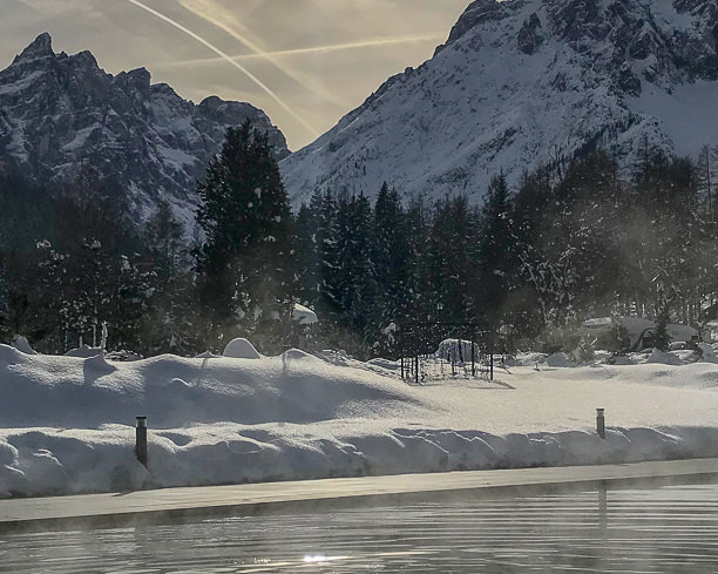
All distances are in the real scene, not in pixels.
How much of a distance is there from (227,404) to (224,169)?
1233 inches

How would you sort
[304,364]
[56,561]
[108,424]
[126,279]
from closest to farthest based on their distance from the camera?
1. [56,561]
2. [108,424]
3. [304,364]
4. [126,279]

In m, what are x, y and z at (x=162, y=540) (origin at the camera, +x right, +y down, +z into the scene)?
(-2.35, 3.04, 13.66)

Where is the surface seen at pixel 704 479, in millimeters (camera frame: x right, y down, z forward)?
(6117, 3405, 20004)

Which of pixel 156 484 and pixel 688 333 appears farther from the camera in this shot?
pixel 688 333

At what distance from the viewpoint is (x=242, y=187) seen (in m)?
53.7

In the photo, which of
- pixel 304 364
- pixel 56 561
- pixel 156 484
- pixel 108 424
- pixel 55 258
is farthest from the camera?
pixel 55 258

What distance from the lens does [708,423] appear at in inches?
1034

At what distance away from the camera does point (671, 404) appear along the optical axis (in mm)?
31076

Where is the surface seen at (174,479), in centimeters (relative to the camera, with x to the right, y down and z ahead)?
(-307, 320, 1895)

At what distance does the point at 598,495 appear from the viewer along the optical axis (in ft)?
59.0

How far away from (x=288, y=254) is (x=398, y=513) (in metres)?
38.8

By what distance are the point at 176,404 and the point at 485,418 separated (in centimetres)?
724

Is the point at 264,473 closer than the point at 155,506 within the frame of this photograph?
No

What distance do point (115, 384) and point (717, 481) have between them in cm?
1238

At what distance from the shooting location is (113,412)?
2311 centimetres

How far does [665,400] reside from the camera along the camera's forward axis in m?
31.9

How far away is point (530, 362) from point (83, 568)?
49.7m

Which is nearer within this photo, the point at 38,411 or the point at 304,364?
the point at 38,411

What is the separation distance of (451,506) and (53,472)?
629 cm

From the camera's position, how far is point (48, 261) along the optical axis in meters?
77.7

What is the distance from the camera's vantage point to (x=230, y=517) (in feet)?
51.6

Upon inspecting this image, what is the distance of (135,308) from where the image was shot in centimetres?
5268
